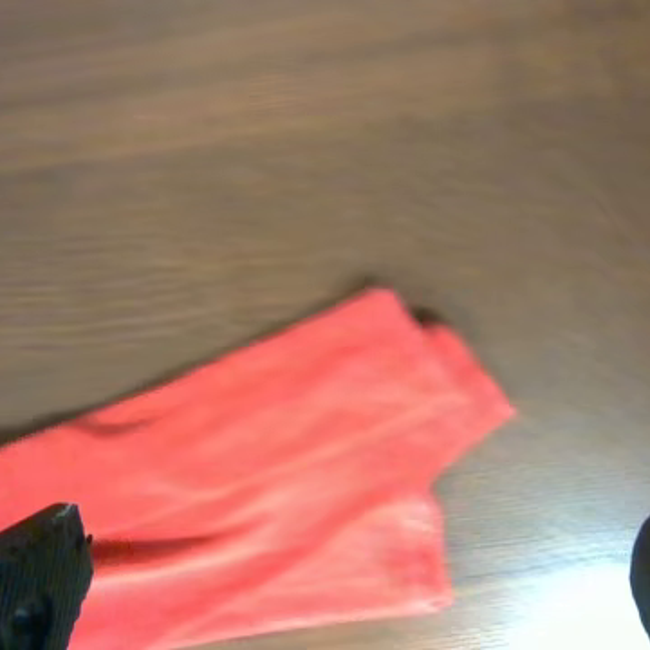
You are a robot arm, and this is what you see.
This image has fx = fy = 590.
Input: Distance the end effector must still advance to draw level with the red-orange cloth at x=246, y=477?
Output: Approx. 18.7 cm
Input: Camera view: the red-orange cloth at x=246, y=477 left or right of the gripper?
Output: Left
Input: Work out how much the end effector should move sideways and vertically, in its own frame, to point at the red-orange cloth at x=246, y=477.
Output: 6.4 cm to the left and 14.1 cm down
